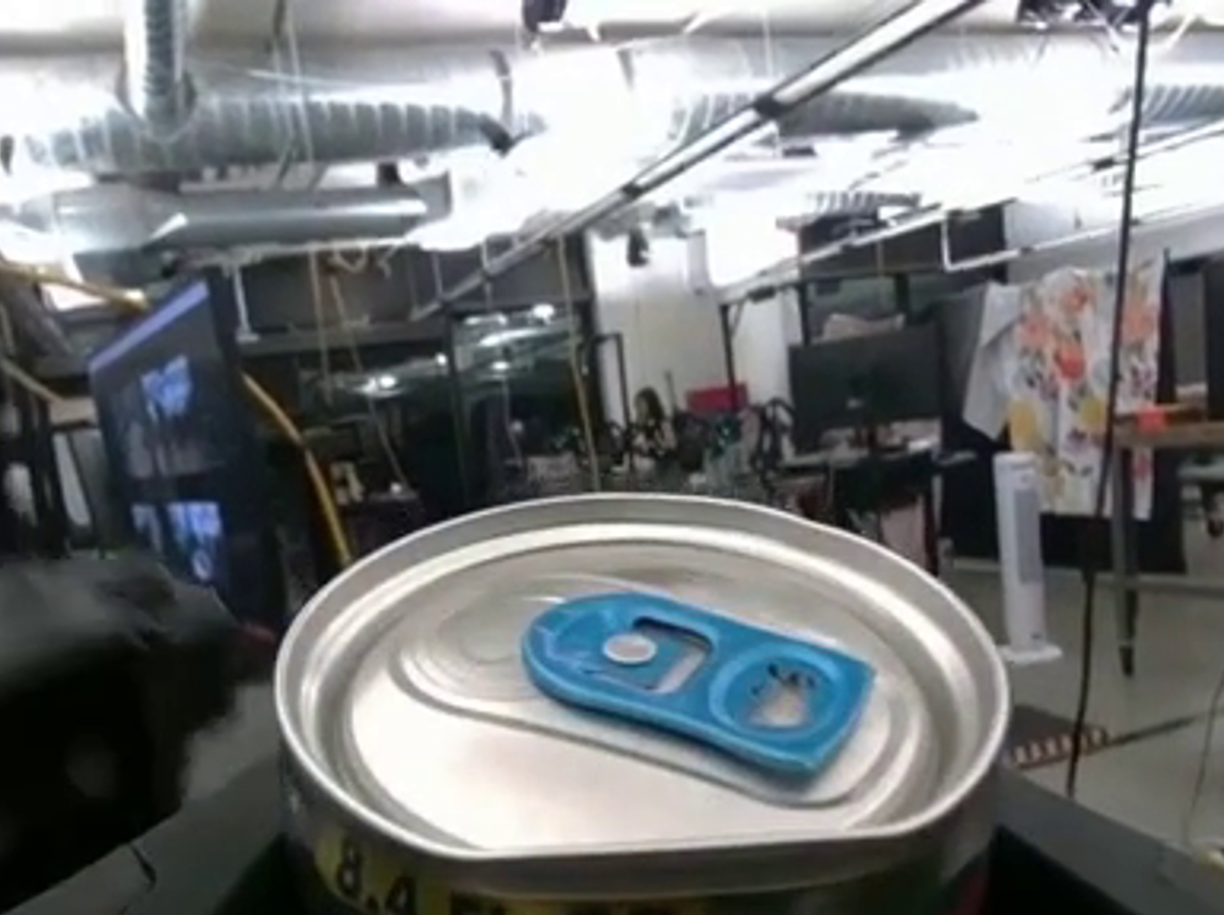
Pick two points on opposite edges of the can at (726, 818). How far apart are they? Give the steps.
True size ≈ 4.9 cm
Endpoints: (287, 818), (993, 818)
Size in the image = 993 - 287 = 706 px
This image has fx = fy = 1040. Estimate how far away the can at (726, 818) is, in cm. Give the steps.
Distance = focal length * true size / size in the image = 1040 * 4.9 / 706 = 7.2 cm
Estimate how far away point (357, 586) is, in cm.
8.6
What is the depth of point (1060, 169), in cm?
522.1
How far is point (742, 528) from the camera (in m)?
0.094
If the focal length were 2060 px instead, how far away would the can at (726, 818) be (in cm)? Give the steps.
Distance = focal length * true size / size in the image = 2060 * 4.9 / 706 = 14.3 cm
